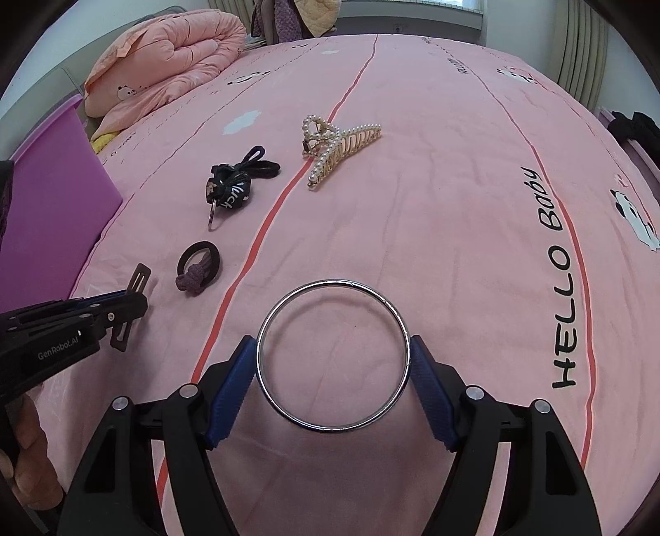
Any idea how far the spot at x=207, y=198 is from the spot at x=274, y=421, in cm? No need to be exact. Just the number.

17

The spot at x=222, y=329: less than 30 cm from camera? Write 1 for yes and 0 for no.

1

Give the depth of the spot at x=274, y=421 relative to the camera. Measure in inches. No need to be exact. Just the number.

4

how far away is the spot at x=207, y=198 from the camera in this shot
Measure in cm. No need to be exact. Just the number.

18

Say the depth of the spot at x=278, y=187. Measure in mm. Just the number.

198

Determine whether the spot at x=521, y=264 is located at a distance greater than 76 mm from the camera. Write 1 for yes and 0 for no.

1

